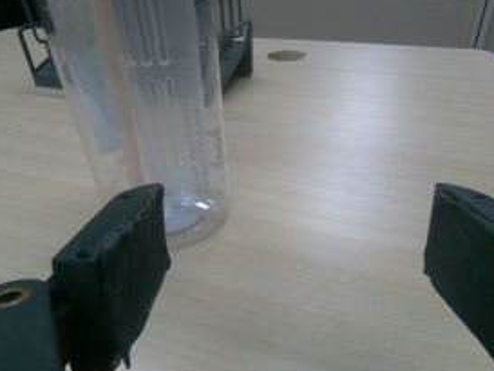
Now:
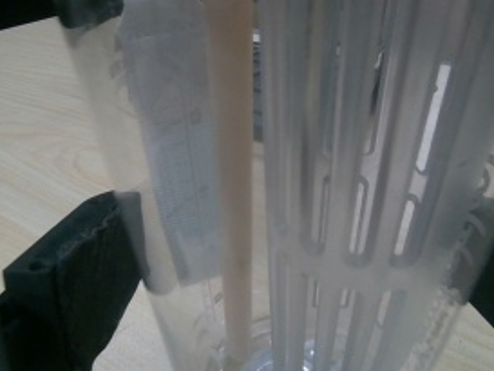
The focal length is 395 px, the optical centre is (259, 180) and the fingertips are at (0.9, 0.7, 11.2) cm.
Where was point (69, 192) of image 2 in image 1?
[17, 145]
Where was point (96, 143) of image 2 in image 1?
[34, 117]
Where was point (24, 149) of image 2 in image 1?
out of view
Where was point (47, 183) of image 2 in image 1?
out of view
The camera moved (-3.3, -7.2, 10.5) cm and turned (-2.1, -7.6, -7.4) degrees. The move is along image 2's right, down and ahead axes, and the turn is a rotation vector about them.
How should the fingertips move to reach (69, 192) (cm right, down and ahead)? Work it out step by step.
In image 1: (17, 145)
Lens distortion: small
With the camera's turn undone = (17, 145) rotated by (2.1, 7.6, 7.4) degrees = (90, 107)
Disparity in y = 107 - 192 = -85 px
Pixels from centre = 107 - 180 = -73 px
Depth = (focal length * move down - pixels from centre * move ahead) / disparity = (395 * (-7.2) - (-73) * 10.5) / (-85) = (-2844 - (-766.5)) / (-85) = -2077.5 / (-85) = 24.4 cm
Right of the camera = (x - centre x) * depth / focal length = (69 - 259) * 24.4 / 395 = -11.7 cm
Down from the camera = (y - centre y) * depth / focal length = (192 - 180) * 24.4 / 395 = 0.7 cm
Offset = (right, down, depth) - fingertips = (-11.7, 0.7, 24.4) - (0.9, 0.7, 11.2) = (-12.6, 0.0, 13.2) cm
Between the fingers? no
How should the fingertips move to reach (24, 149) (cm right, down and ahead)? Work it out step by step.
In image 1: out of view, so can't triangulate
Depth by eye: about 28.3 cm
Right of the camera: about -17.0 cm
Down from the camera: about -2.3 cm
Offset = (right, down, depth) - fingertips = (-17.0, -2.3, 28.3) - (0.9, 0.7, 11.2) = (-17.9, -3.0, 17.1) cm
Between the fingers? no
